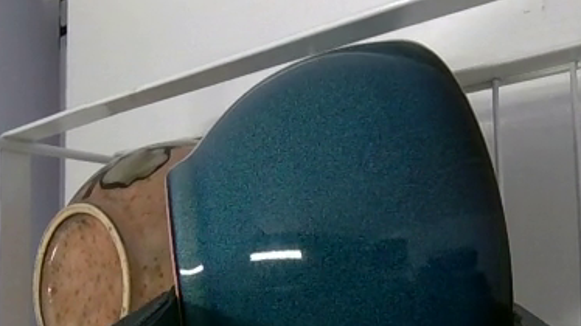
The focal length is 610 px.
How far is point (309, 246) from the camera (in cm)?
12.3
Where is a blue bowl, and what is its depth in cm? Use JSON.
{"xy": [337, 224], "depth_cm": 12.3}
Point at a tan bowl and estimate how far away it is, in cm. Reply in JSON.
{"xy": [103, 258], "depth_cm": 22.9}
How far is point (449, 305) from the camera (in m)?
0.122
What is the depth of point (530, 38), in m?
0.251
